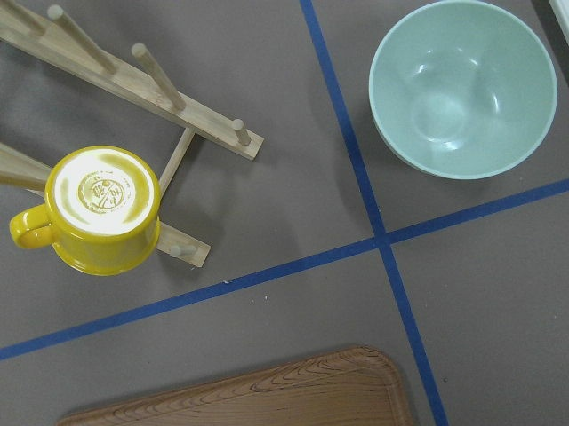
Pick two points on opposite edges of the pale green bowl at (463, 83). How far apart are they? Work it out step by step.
Physical size ≈ 13.2 cm
Edge pixels: (369, 89), (556, 89)
Size in pixels = 556 − 369 = 187 px
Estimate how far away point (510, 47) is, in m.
0.307
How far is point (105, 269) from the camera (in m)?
0.291
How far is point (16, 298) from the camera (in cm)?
35.7
